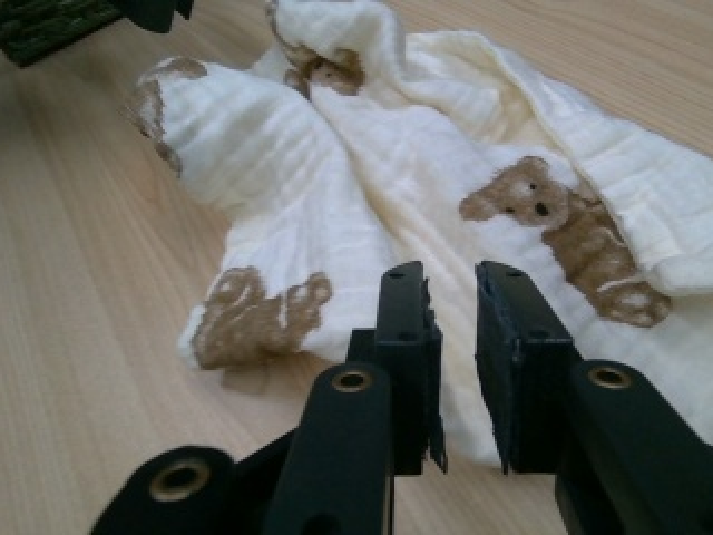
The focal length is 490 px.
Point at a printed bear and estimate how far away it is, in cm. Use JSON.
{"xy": [522, 195], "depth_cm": 16.2}
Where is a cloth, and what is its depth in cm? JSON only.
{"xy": [391, 150], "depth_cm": 17.7}
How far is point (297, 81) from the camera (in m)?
0.214
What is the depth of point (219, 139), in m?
0.175
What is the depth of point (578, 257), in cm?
15.6
